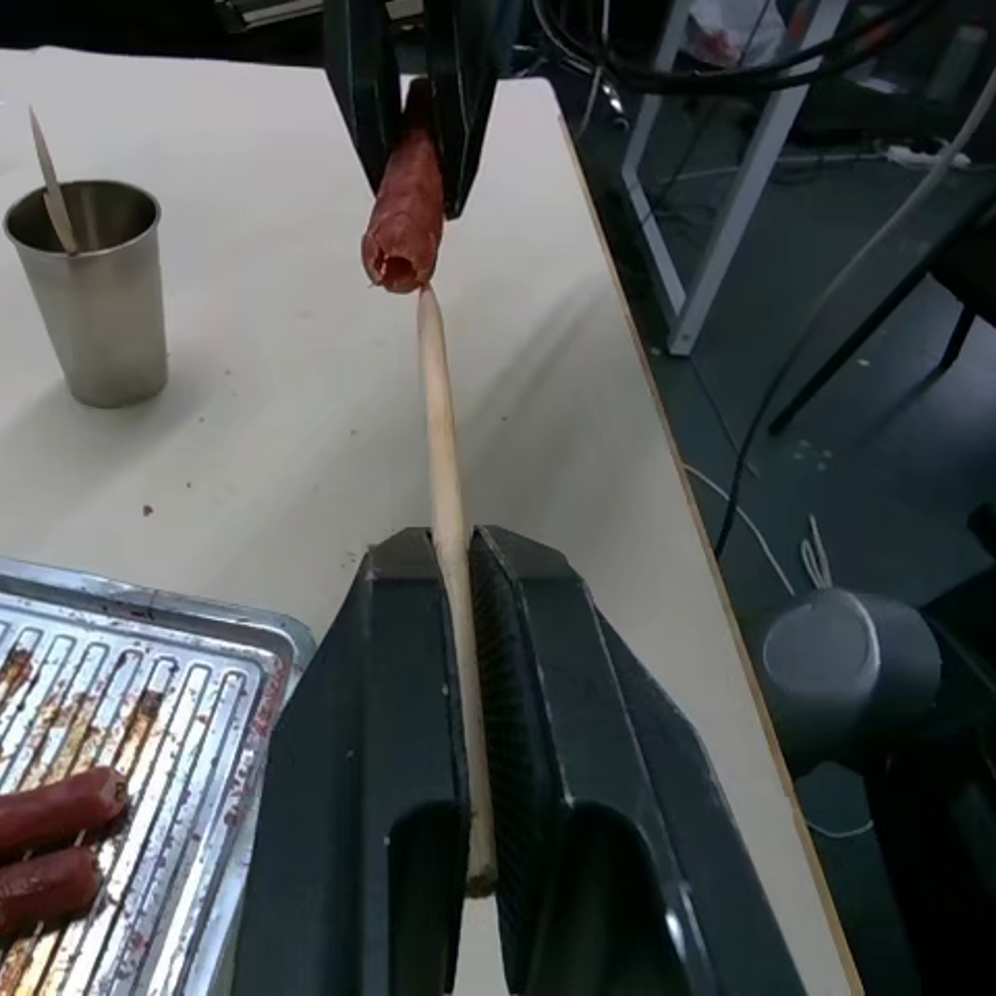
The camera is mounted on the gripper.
how wide would u say the brushed metal cup near (94, 289) is
Tell me briefly.
Answer: Maybe 5.3 cm.
Find the depth of the brushed metal cup near (94, 289). Tell me briefly.
Answer: Approximately 33.9 cm.
Report the depth value at the pale wooden skewer near (449, 517). Tell me briefly.
Answer: About 10.0 cm from the camera.
What is the length of the brushed metal cup near (94, 289) at its widest or tallest, whichever is longer? Answer in a sentence.
Answer: It measures roughly 9.9 cm.
